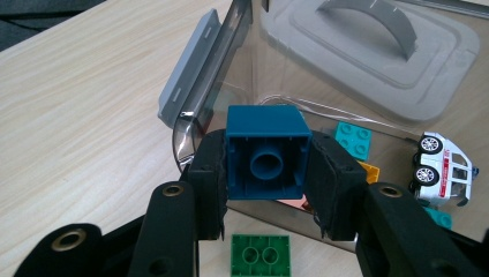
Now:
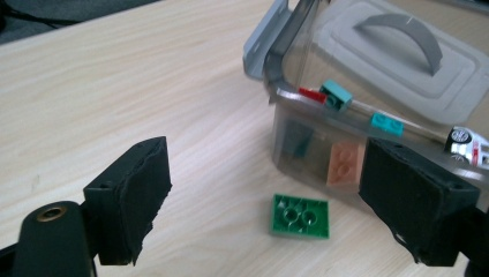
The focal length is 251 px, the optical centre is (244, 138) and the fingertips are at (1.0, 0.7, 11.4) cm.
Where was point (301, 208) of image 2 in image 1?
[261, 246]
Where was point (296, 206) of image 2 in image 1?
[256, 244]
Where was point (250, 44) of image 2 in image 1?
[169, 90]
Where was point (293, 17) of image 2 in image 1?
[220, 40]
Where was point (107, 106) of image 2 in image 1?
[53, 147]
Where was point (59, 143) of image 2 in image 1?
[5, 199]
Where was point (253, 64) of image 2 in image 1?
[173, 118]
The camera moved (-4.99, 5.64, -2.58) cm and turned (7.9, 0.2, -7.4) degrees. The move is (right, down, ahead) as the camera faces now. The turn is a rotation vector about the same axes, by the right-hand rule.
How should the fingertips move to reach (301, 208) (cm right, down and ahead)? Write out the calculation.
Same point in image 1: (261, 246)
Lens distortion: small
With the camera's turn undone = (261, 246) rotated by (-7.9, -0.2, 7.4) degrees = (244, 291)
Disparity in y = 291 − 208 = 83 px
Pixels from centre = 291 − 138 = 153 px
Depth = (focal length × move down − pixels from centre × move ahead) ÷ disparity = (251 × 5.64 − 153 × (-2.58)) ÷ 83 = (1415.64 − (-394.74)) ÷ 83 = 1810.38 ÷ 83 = 21.8 cm
Right of the camera = (x − centre x) × depth ÷ focal length = (301 − 244) × 21.8 ÷ 251 = 5.0 cm
Down from the camera = (y − centre y) × depth ÷ focal length = (208 − 138) × 21.8 ÷ 251 = 6.1 cm
From the fingertips = (right, down, depth) − fingertips = (5.0, 6.1, 21.8) − (1.0, 0.7, 11.4) = (4.0, 5.4, 10.4) cm
Between the fingers? no
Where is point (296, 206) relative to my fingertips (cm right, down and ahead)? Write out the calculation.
Same point in image 1: (256, 244)
Lens distortion: small
With the camera's turn undone = (256, 244) rotated by (-7.9, -0.2, 7.4) degrees = (239, 288)
Disparity in y = 288 − 206 = 82 px
Pixels from centre = 288 − 138 = 150 px
Depth = (focal length × move down − pixels from centre × move ahead) ÷ disparity = (251 × 5.64 − 150 × (-2.58)) ÷ 82 = (1415.64 − (-387)) ÷ 82 = 1802.64 ÷ 82 = 22.0 cm
Right of the camera = (x − centre x) × depth ÷ focal length = (296 − 244) × 22.0 ÷ 251 = 4.6 cm
Down from the camera = (y − centre y) × depth ÷ focal length = (206 − 138) × 22.0 ÷ 251 = 6.0 cm
From the fingertips = (right, down, depth) − fingertips = (4.6, 6.0, 22.0) − (1.0, 0.7, 11.4) = (3.6, 5.3, 10.6) cm
Between the fingers? no
